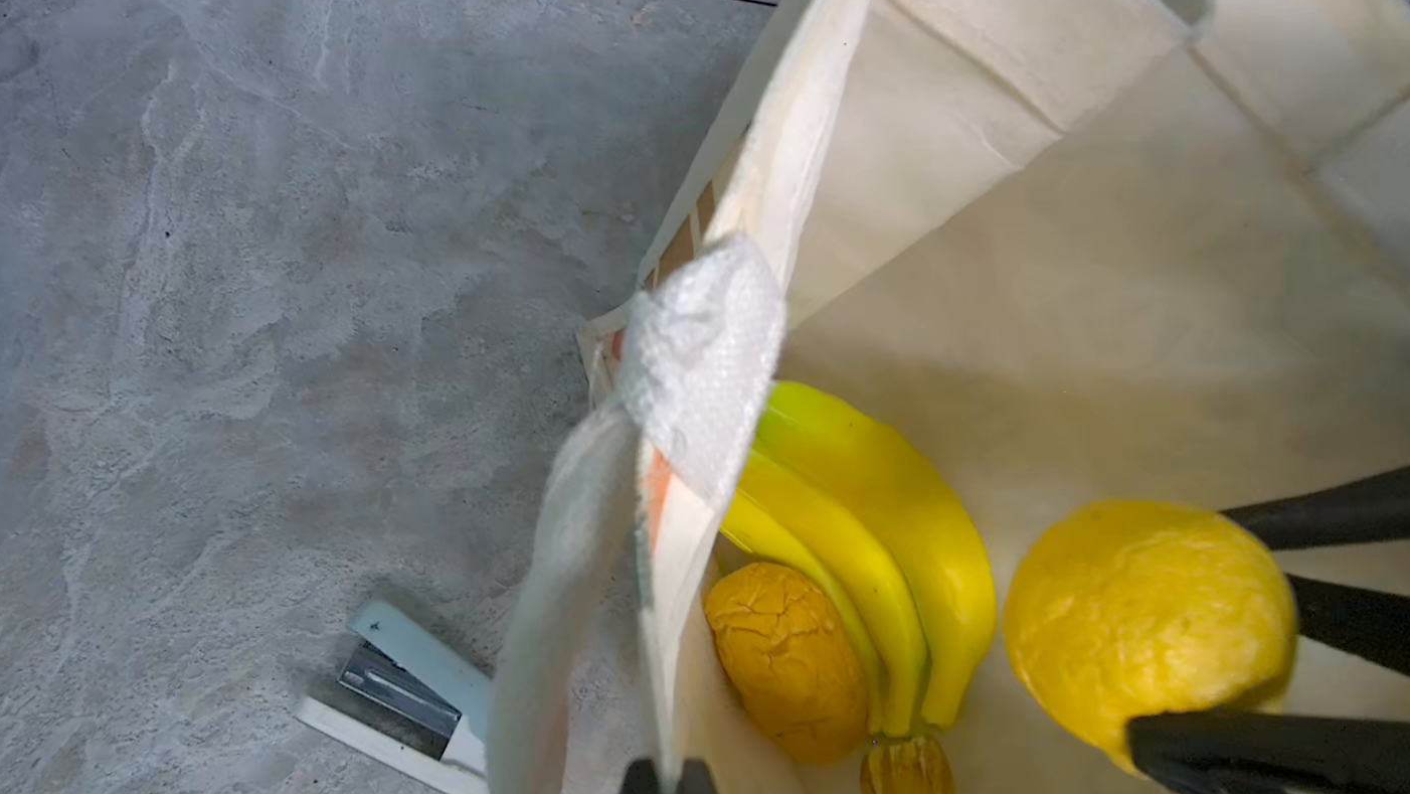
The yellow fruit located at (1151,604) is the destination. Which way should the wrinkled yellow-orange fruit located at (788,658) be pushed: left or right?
right
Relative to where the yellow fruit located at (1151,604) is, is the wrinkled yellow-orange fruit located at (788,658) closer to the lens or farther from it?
farther
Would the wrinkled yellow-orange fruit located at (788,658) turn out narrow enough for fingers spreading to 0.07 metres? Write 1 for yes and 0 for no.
1
